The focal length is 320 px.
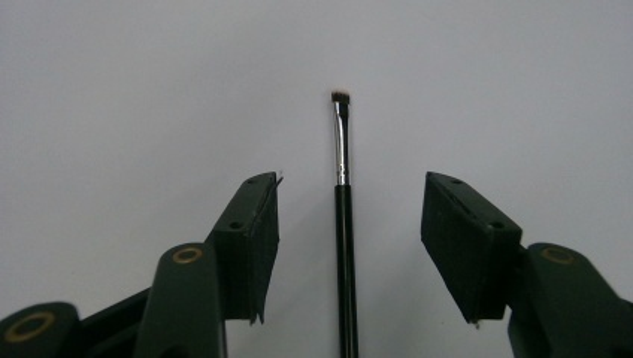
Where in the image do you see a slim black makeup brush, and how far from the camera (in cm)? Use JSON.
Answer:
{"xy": [344, 224], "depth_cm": 14.0}

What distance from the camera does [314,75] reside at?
16.3 cm

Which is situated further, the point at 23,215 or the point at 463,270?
the point at 23,215

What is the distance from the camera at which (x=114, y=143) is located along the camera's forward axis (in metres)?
0.158

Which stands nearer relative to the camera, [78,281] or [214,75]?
[78,281]

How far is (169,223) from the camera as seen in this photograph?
0.479 ft

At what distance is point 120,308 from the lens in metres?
0.061

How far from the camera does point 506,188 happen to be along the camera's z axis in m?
0.142

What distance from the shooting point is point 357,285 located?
134mm

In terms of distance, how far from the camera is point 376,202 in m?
0.144

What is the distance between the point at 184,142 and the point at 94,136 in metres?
0.047

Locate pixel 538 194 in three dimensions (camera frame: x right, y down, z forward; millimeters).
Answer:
(98, 7, 141)

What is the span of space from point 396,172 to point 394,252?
1.41 inches

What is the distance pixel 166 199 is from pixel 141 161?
2.4cm

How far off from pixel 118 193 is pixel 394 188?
0.421 feet

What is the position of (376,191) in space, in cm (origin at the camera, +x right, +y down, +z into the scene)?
(2.7, 0.6, 14.5)

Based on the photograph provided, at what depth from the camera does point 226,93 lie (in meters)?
0.163

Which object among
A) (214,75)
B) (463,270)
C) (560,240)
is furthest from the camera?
(214,75)
